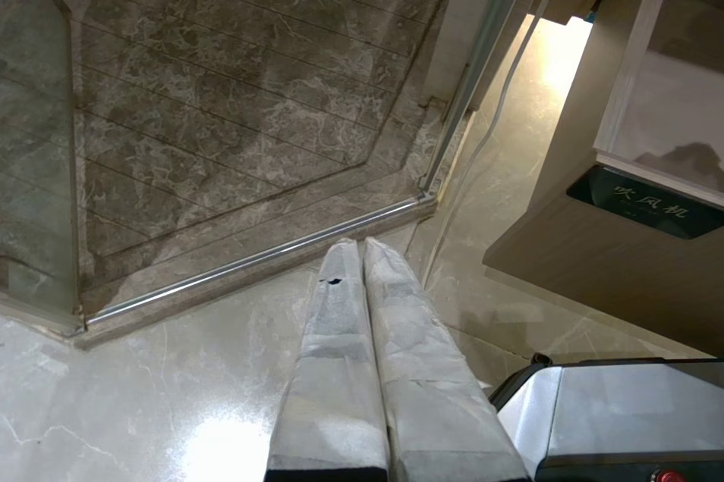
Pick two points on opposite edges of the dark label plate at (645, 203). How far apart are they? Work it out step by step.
True size ~ 9.4 cm
Edges: (578, 178), (716, 229)
Size in pixels = sqrt((716 - 578)**2 + (229 - 178)**2) = 147 px
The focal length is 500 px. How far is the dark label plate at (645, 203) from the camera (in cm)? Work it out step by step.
Distance = focal length * true size / size in pixels = 500 * 9.4 / 147 = 32.0 cm
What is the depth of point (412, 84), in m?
0.826
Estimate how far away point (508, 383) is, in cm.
50.9
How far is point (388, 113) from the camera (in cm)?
80.9
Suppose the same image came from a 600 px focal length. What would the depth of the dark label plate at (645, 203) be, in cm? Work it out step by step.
Distance = focal length * true size / size in pixels = 600 * 9.4 / 147 = 38.4 cm
